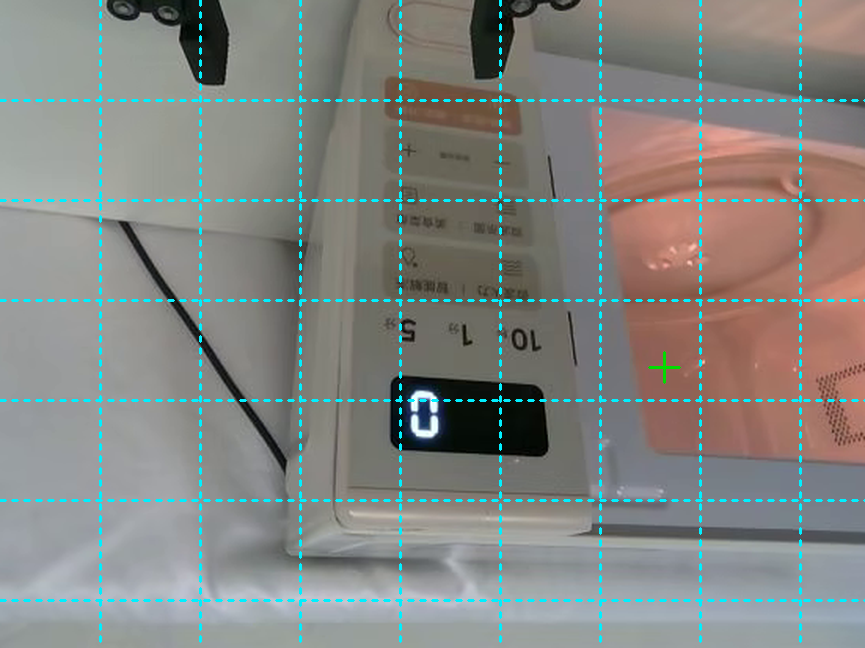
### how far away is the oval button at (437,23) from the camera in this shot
280 millimeters

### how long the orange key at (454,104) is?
58 millimeters

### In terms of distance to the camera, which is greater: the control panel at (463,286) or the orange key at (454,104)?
The orange key

